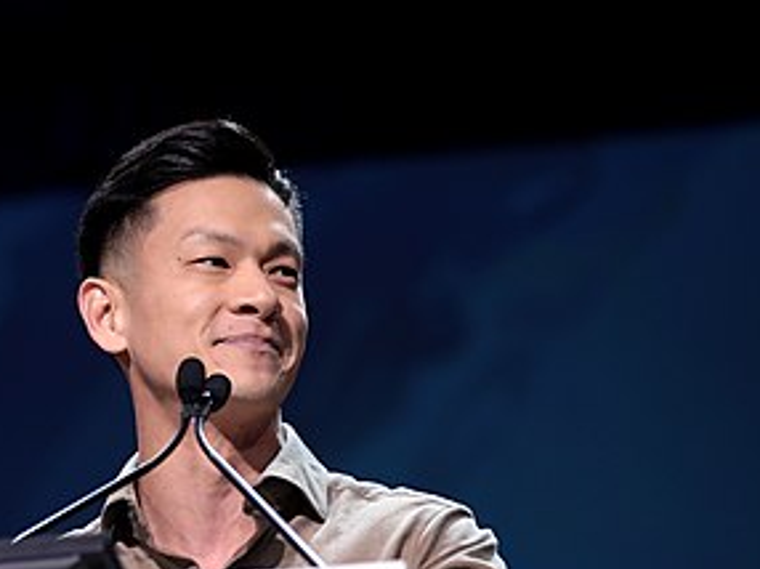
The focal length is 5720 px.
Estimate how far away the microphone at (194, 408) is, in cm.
453.1
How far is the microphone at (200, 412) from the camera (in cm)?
455.1
